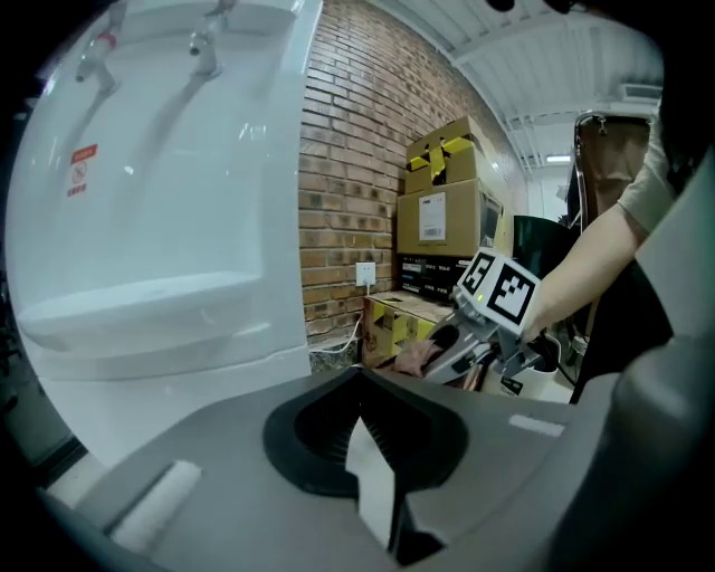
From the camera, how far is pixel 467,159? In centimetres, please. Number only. 37.5
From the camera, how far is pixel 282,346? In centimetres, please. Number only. 11.7
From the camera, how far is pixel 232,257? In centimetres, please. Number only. 10.5
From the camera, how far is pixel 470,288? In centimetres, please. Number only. 17.8
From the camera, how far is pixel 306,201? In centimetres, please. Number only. 48.0
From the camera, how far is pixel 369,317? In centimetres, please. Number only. 59.9
